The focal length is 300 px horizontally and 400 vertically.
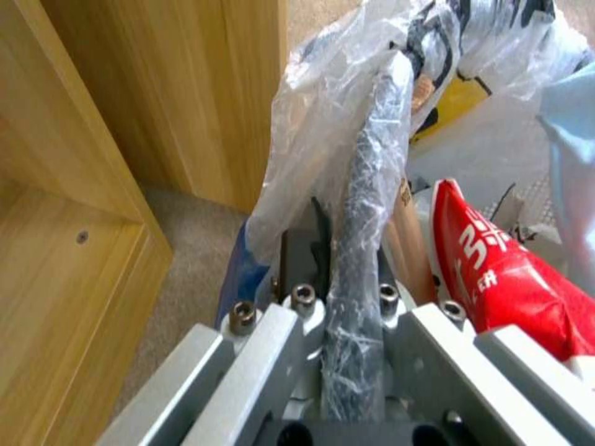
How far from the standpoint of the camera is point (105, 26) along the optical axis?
0.323 meters

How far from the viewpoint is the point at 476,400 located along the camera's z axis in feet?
0.207

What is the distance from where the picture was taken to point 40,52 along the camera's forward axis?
9.05 inches

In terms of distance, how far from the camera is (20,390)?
311mm

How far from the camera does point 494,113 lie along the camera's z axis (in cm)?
15.1

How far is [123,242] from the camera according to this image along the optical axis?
0.381 m

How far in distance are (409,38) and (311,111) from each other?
0.147 ft

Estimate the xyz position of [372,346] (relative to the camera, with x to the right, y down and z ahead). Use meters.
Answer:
(0.023, 0.027, 0.091)

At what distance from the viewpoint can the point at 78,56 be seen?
36.2 cm

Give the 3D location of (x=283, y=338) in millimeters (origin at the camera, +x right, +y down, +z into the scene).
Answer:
(-3, 23, 81)

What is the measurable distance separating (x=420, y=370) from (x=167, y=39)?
33.4 cm

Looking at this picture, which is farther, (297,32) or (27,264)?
(297,32)

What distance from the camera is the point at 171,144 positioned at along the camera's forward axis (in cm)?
43.2

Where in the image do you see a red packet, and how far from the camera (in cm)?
[502, 273], 9.8 cm

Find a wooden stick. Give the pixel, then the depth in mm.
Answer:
(411,249), 138 mm

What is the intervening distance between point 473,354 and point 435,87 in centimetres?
8.6

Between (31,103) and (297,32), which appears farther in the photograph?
(297,32)

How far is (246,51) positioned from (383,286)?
10.01 inches

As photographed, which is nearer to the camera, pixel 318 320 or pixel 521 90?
pixel 318 320
